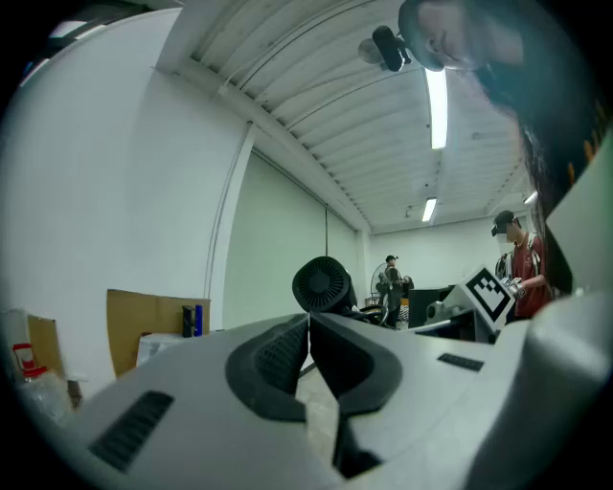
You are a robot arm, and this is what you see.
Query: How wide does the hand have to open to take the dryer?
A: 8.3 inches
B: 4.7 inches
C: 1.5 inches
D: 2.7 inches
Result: D: 2.7 inches
